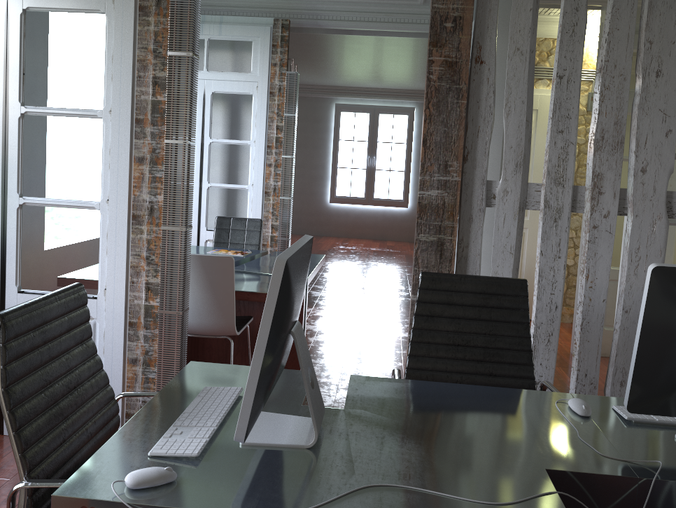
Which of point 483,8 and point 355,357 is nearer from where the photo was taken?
point 483,8

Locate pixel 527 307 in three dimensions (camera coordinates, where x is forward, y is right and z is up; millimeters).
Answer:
(2406, 730, -207)

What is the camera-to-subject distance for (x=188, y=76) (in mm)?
2788

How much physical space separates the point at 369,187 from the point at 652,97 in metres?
9.77

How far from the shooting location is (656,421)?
180cm

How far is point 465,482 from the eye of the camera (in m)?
1.41

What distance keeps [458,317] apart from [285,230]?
374 cm

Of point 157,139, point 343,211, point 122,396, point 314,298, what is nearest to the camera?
point 122,396

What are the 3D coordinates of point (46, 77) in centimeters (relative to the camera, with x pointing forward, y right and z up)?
(288, -138, 83)

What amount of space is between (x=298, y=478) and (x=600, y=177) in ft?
6.35

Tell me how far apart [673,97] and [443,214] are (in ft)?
3.56

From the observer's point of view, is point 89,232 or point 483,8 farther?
point 89,232

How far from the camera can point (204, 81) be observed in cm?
589

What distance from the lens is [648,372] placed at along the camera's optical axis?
164 cm

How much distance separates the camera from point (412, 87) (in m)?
11.6

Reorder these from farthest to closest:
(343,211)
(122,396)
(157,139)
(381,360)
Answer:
(343,211)
(381,360)
(157,139)
(122,396)

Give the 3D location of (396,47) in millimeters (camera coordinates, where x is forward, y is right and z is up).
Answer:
(7877, 757, 2671)

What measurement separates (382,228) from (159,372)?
32.1ft

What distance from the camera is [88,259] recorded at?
9.78 ft

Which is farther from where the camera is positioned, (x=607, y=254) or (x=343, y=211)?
(x=343, y=211)

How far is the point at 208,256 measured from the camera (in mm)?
3244

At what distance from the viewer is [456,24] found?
2573 millimetres

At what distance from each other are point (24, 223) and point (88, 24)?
996mm
